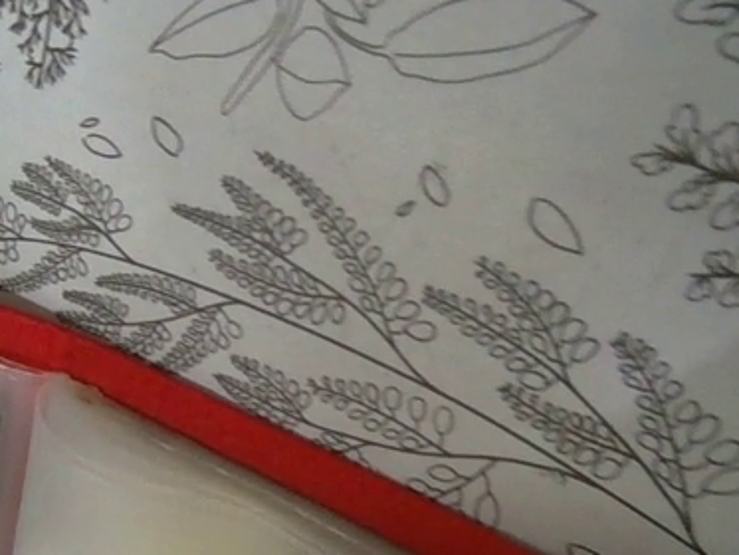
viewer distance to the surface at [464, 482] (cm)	8.9
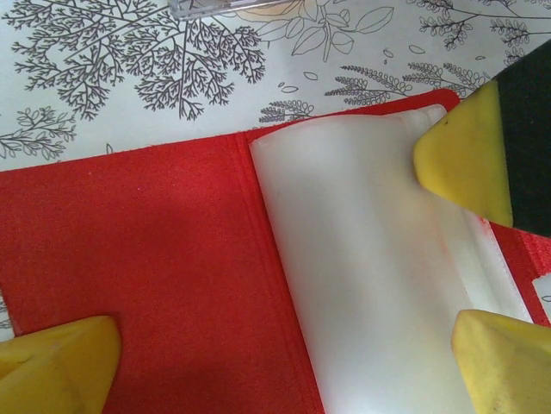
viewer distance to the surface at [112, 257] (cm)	9.9
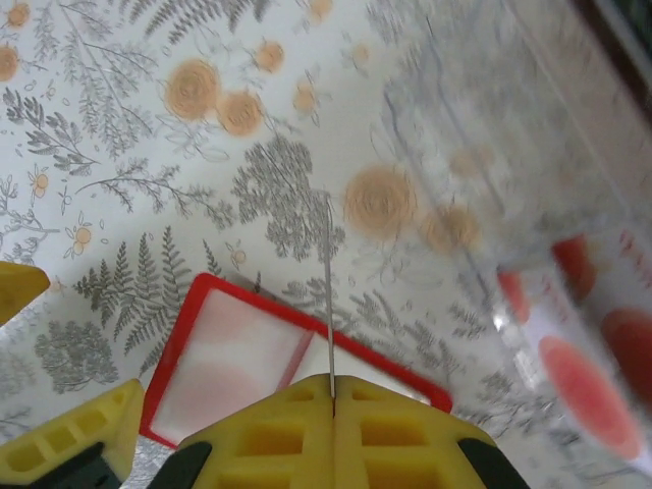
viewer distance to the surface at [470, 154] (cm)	21.3
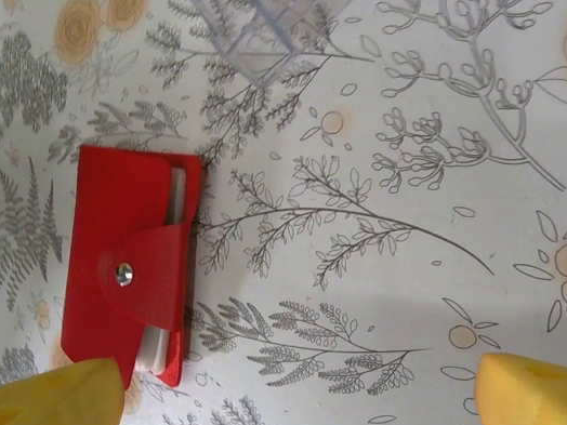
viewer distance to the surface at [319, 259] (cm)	16.4
